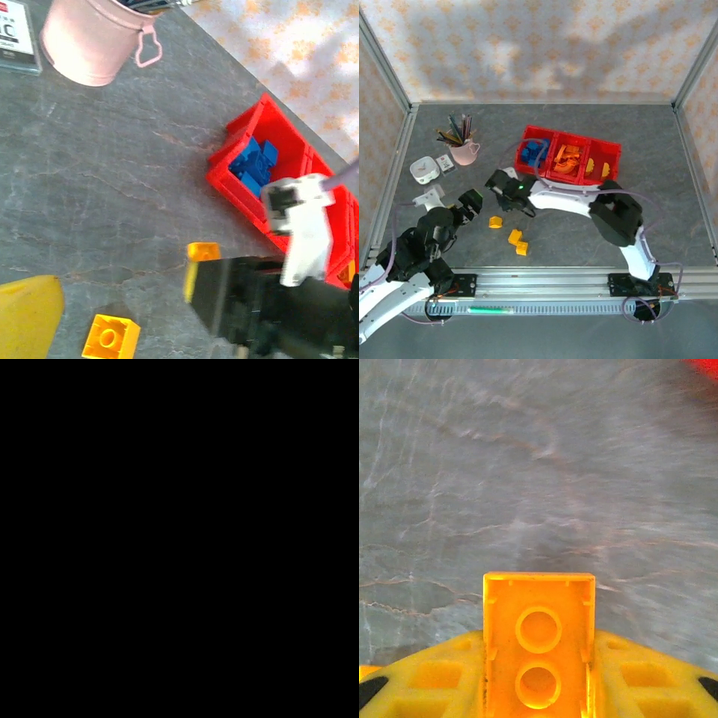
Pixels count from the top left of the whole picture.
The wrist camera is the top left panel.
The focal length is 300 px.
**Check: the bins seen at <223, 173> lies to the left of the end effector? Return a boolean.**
False

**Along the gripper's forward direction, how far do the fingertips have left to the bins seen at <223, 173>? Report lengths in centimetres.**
26.9 cm.

